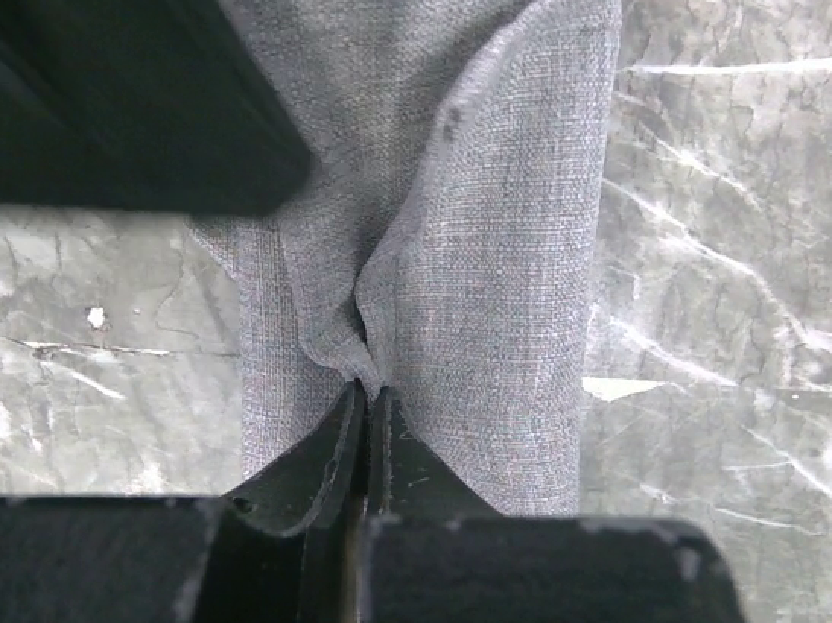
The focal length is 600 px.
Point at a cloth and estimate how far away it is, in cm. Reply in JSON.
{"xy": [443, 87], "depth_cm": 13.8}
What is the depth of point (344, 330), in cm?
14.8
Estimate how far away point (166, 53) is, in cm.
7.4
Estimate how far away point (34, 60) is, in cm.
6.8
